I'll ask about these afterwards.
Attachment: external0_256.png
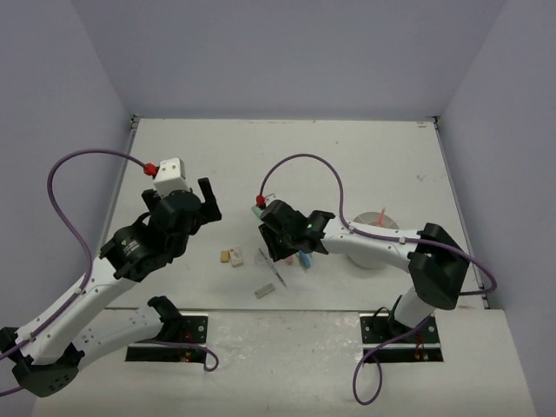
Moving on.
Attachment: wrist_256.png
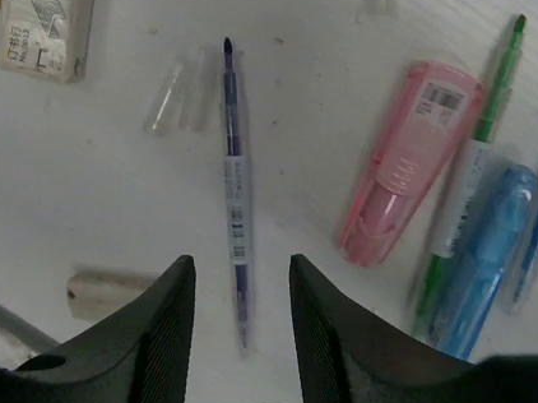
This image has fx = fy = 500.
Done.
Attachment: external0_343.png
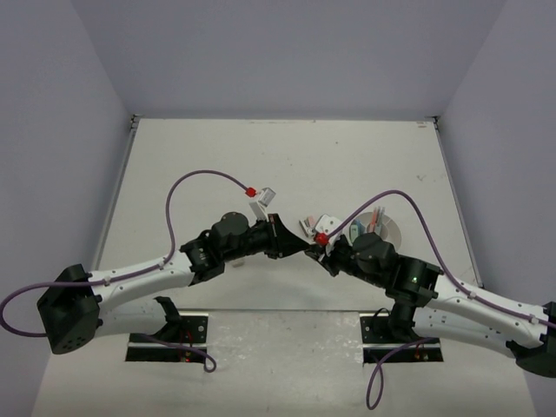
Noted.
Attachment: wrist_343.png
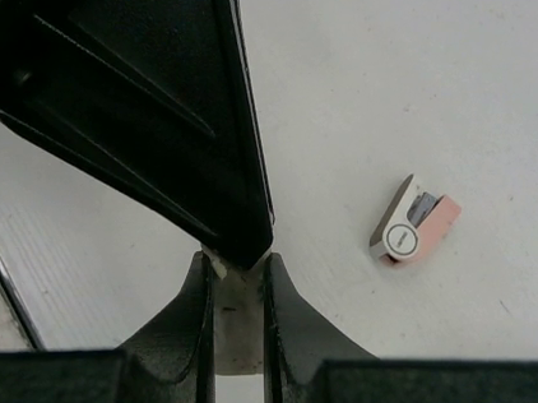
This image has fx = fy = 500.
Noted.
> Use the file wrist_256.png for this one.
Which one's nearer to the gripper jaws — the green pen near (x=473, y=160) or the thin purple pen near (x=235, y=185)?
thin purple pen
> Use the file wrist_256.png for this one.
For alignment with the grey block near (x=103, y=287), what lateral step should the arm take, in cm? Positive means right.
-6.5
